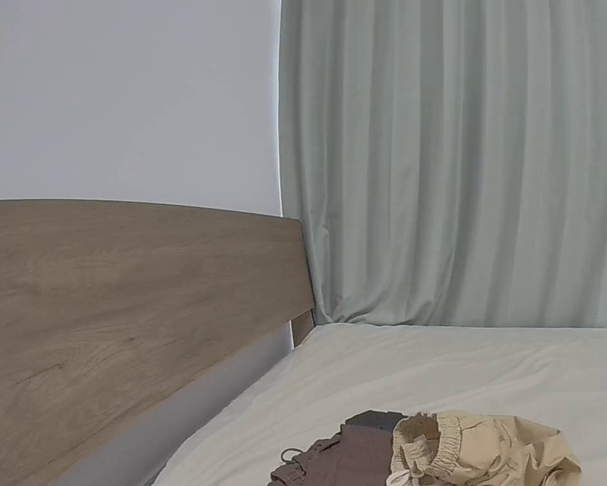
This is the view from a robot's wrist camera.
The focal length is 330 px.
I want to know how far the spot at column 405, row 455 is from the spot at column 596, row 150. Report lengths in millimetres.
1497
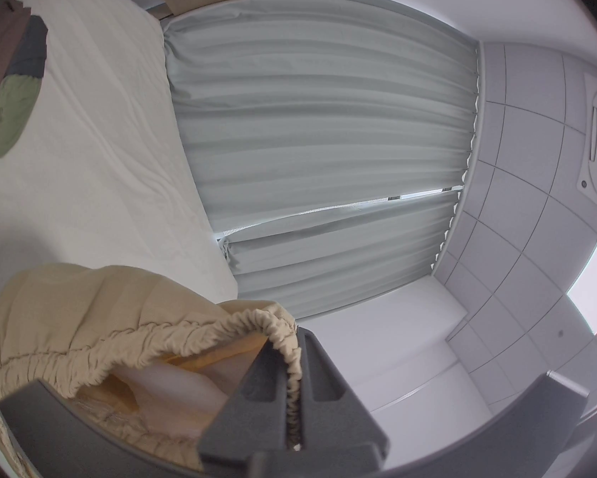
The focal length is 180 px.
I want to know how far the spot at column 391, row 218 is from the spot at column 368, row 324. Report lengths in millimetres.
1277
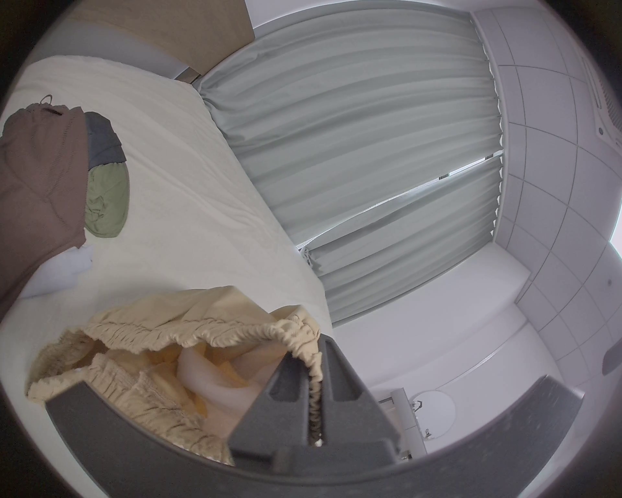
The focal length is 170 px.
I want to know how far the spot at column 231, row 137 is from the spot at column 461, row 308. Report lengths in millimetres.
2836
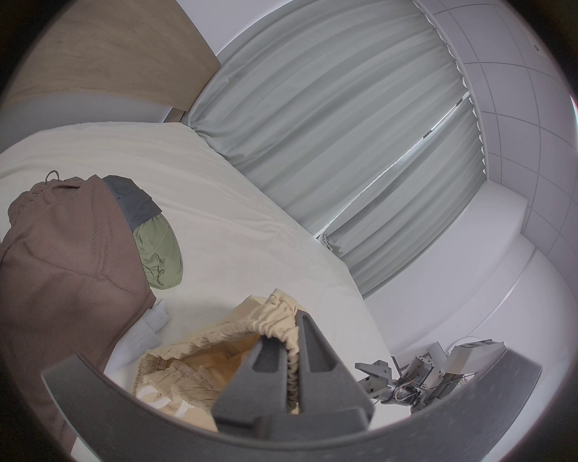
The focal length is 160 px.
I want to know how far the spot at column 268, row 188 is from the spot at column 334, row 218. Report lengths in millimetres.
640
